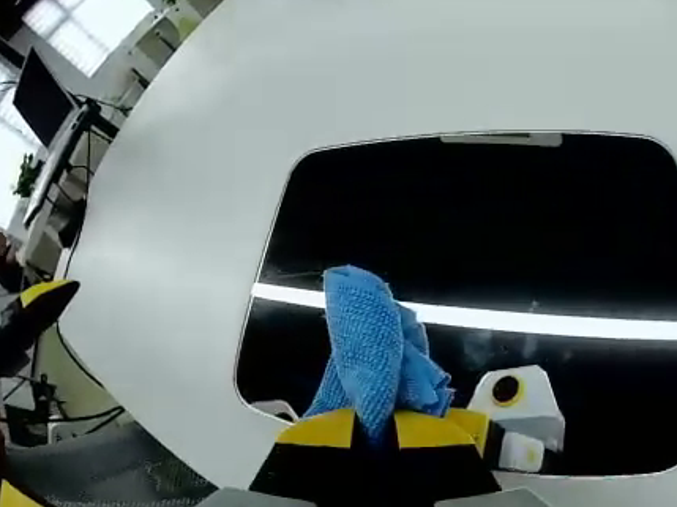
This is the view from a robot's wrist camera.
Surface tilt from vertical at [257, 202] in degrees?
90 deg.
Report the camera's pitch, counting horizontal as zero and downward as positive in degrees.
53 deg.
